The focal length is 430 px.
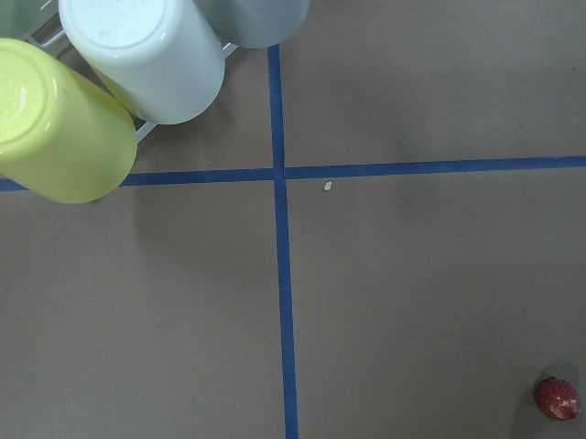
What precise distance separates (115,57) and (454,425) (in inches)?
13.52

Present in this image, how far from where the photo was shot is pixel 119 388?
32.5 cm

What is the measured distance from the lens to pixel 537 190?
35.3cm

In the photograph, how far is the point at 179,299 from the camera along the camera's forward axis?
0.333m

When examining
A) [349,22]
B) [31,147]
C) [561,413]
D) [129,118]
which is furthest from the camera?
[349,22]

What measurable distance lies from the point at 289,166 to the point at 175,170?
9.2cm

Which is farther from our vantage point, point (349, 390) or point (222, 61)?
point (349, 390)

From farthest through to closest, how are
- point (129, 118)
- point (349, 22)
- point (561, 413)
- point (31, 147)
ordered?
point (349, 22) → point (561, 413) → point (129, 118) → point (31, 147)

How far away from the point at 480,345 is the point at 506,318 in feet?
0.101

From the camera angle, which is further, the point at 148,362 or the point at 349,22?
the point at 349,22

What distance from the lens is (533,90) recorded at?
1.180 feet

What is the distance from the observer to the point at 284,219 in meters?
0.342

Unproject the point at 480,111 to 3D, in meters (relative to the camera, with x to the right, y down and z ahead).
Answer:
(0.156, -0.093, 0.356)

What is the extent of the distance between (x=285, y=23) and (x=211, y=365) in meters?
0.250

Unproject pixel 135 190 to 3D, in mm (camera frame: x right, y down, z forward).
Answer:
(-126, -25, 339)

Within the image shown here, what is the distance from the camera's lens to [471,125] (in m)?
0.355

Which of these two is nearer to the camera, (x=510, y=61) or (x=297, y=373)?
(x=297, y=373)

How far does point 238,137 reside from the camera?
34.6 cm

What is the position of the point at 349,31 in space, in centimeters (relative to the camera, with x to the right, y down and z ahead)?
(4.7, -16.0, 35.7)

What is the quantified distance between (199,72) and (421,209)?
0.675 feet

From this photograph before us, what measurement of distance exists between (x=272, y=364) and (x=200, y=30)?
240mm

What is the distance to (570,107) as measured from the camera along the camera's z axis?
1.180 feet

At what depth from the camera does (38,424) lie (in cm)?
32.1
